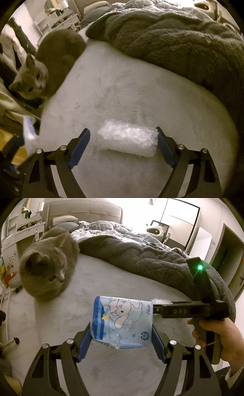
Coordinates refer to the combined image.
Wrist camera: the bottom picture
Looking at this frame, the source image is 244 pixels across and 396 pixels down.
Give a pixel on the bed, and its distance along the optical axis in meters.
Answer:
[106, 283], 0.261 meters

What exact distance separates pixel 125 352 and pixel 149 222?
2.39 m

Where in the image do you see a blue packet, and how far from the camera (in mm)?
[122,323], 102 mm

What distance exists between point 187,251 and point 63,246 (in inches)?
88.28

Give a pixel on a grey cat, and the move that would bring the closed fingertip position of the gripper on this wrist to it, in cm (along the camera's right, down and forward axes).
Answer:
[48,265], offset (-11.6, -8.9, -2.0)

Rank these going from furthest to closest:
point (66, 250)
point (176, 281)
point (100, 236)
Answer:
1. point (100, 236)
2. point (176, 281)
3. point (66, 250)

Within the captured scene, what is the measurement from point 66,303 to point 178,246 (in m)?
2.19

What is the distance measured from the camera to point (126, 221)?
1601 millimetres

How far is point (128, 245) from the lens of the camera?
318 mm

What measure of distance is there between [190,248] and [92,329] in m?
2.37

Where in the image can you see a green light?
[199, 267]

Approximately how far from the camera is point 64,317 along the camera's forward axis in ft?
0.53

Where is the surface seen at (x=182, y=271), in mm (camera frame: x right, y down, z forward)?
(219, -98, 274)

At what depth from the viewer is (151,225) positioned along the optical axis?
153.8cm

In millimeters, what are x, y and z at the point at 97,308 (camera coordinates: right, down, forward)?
(-27, 11, 103)

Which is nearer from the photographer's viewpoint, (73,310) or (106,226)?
(73,310)

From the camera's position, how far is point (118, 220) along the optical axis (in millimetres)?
1444

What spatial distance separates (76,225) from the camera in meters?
0.75

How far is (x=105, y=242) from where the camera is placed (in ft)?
1.11

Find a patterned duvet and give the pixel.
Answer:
[106,231]

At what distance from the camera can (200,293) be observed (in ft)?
0.36

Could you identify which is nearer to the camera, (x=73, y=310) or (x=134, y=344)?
(x=134, y=344)
